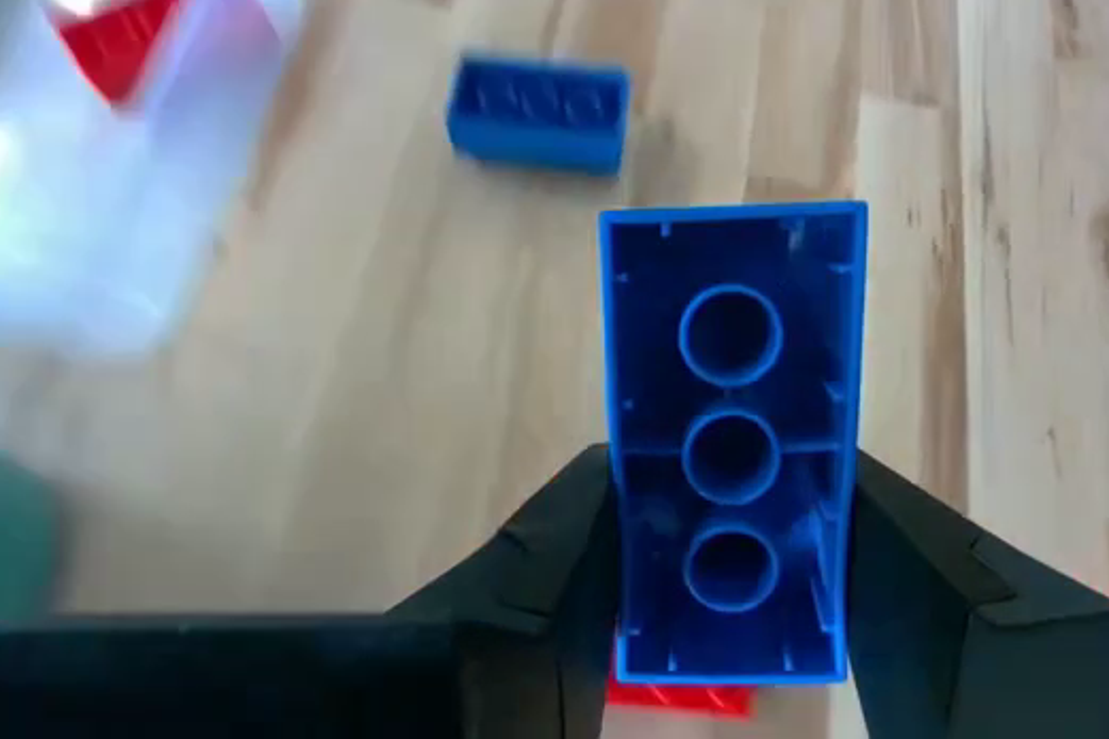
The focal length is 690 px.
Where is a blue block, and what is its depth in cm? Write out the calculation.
Location: (733, 280)
Edge pixels: (733, 207), (733, 682)
Apparent size = 682 - 207 = 475 px
Physical size ≈ 6.4 cm
Distance from the camera = focal length · physical size / apparent size = 690 · 6.4 / 475 = 9.3 cm
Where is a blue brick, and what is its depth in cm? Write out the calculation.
Location: (535, 111)
Edge pixels: (451, 102), (624, 123)
Apparent size = √((624 - 451)² + (123 - 102)²) = 174 px
Physical size ≈ 6.3 cm
Distance from the camera = focal length · physical size / apparent size = 690 · 6.3 / 174 = 25.0 cm
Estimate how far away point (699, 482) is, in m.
0.09
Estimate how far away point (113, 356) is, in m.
0.23
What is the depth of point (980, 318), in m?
0.26
